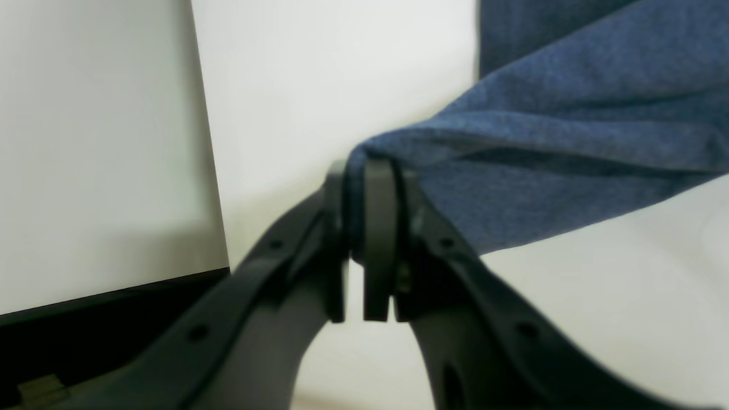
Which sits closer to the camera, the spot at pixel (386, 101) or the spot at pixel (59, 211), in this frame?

the spot at pixel (386, 101)

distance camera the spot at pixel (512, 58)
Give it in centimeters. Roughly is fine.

23 cm

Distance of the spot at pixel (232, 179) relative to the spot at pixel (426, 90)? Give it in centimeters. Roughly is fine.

24 cm

